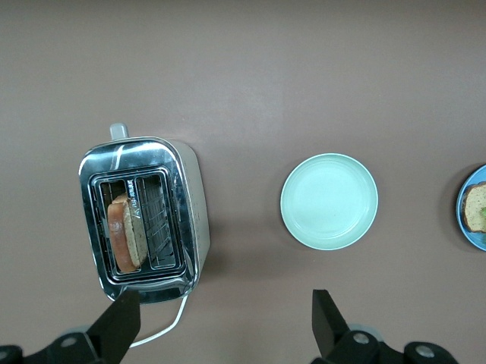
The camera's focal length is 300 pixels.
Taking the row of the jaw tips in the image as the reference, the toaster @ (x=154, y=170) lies above it.
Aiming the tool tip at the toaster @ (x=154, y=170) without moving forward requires 11.9 cm to the left and 6.1 cm up.
